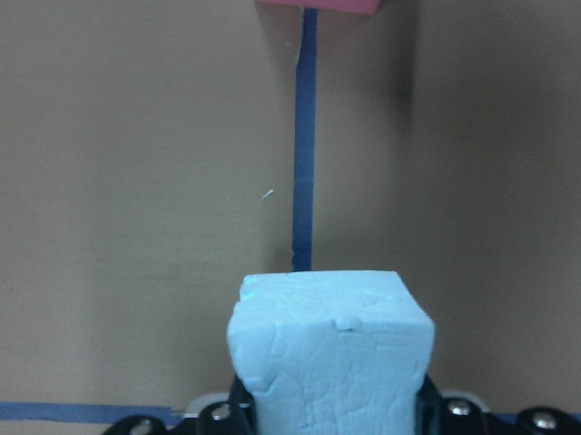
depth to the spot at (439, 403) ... 4.3 inches
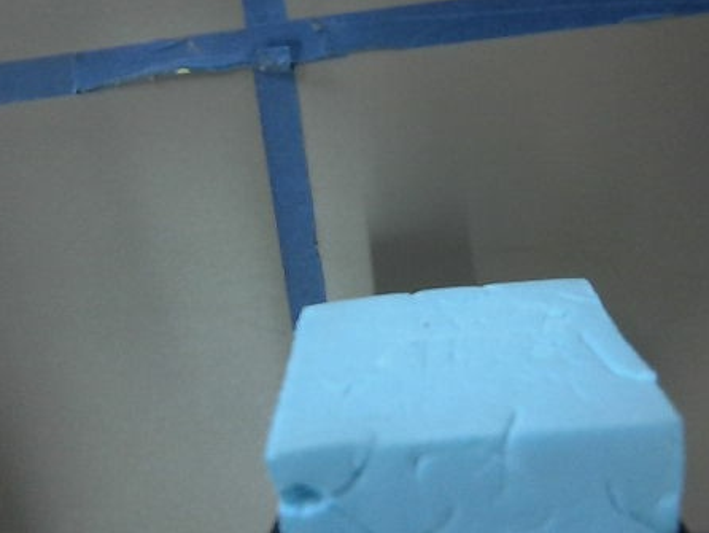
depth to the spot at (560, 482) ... 4.3 inches
